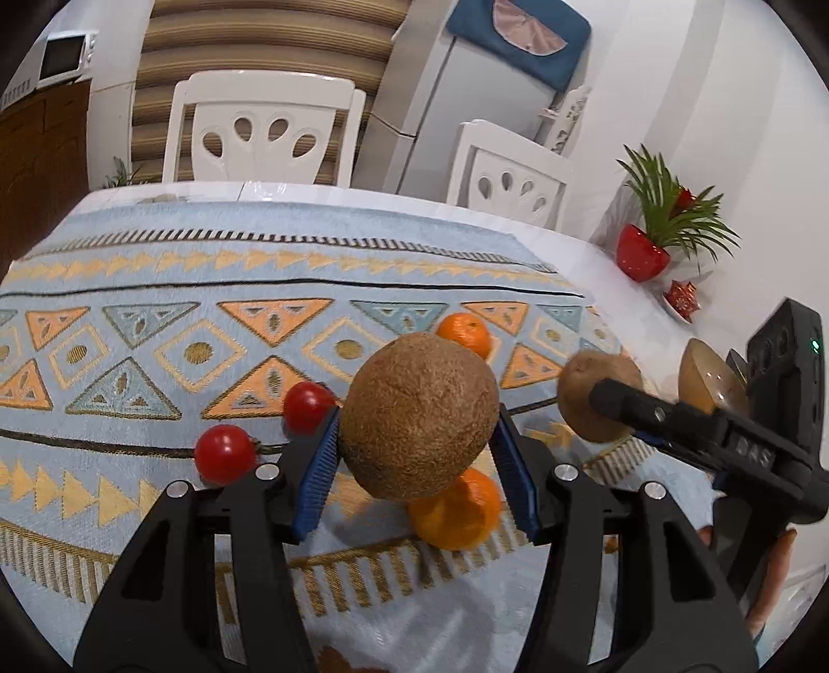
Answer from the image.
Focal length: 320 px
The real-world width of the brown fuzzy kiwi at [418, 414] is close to 4.7cm.
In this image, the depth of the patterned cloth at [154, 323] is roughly 16.1cm.
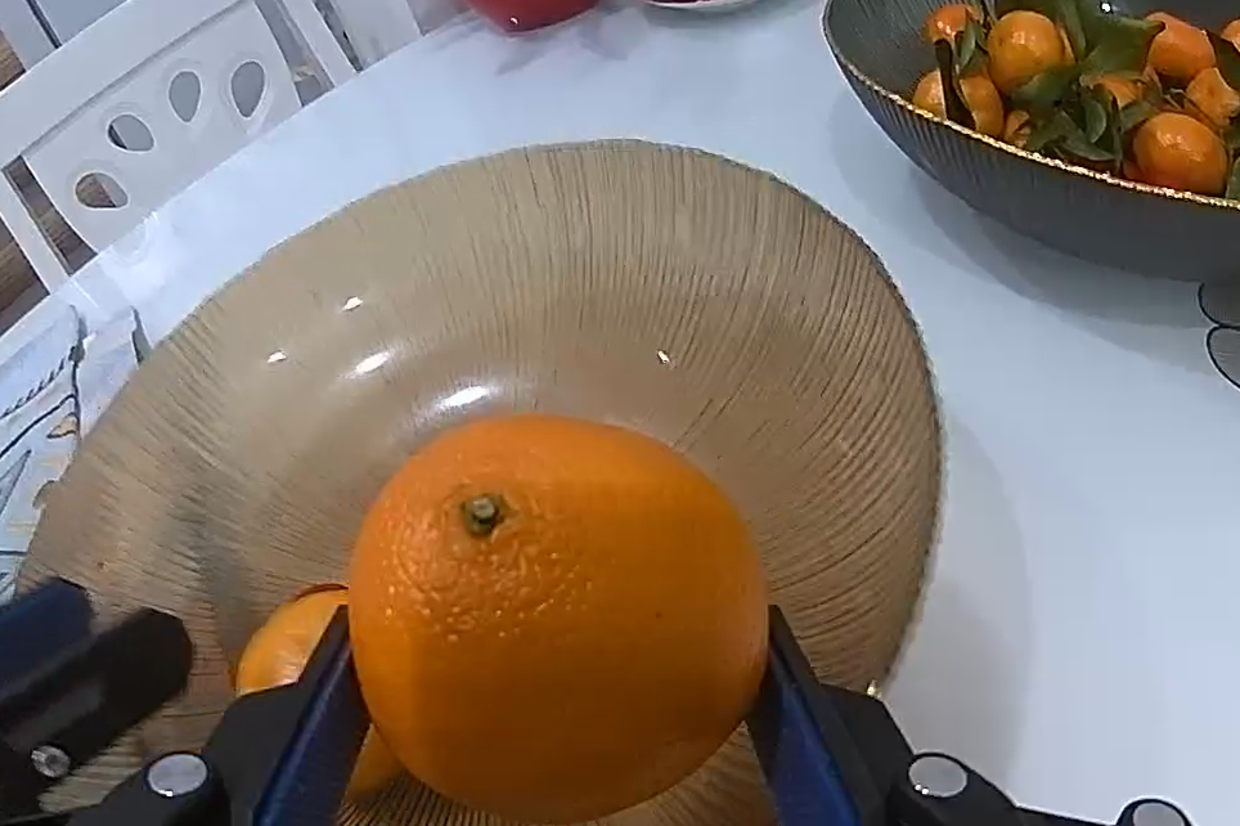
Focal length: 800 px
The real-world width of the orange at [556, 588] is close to 5.2cm.
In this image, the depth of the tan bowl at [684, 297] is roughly 24.9cm.
